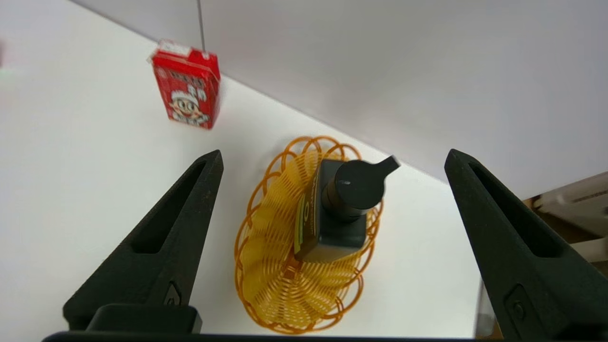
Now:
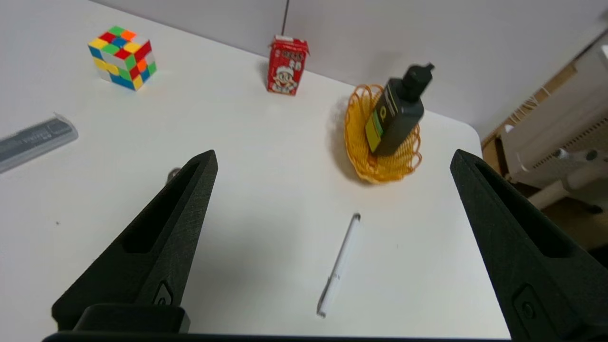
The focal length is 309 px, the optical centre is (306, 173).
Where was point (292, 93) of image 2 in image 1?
[206, 126]
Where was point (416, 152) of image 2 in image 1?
[357, 272]
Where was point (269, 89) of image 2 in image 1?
[170, 117]
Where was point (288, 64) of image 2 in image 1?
[186, 90]
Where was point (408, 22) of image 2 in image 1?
[392, 44]
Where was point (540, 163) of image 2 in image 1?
[582, 200]
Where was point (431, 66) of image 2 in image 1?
[392, 164]
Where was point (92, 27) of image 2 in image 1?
out of view
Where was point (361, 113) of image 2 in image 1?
[298, 178]
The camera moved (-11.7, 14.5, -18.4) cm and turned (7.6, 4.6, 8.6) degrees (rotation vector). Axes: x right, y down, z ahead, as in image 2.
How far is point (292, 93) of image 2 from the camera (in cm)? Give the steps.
Same point in image 1: (206, 126)
Lens distortion: small
Corrected for the turn = (206, 126) rotated by (-7.6, -4.6, -8.6) degrees = (176, 184)
Shift in x = 176 − 292 = -116 px
Pixels from centre = 176 − 306 = -130 px
Depth = (focal length × move right − pixels from centre × move ahead) / shift = (309 × (-11.7) − (-130) × (-18.4)) / (-116) = (-3615.3 − 2392) / (-116) = -6007.3 / (-116) = 51.8 cm
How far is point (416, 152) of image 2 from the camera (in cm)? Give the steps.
Same point in image 1: (357, 272)
Lens distortion: small
Corrected for the turn = (357, 272) rotated by (-7.6, -4.6, -8.6) degrees = (352, 310)
Shift in y = 310 − 152 = 158 px
Pixels from centre = 310 − 173 = 137 px
Depth = (focal length × move down − pixels from centre × move ahead) / shift = (309 × 14.5 − 137 × (-18.4)) / 158 = (4480.5 − (-2520.8)) / 158 = 7001.3 / 158 = 44.3 cm
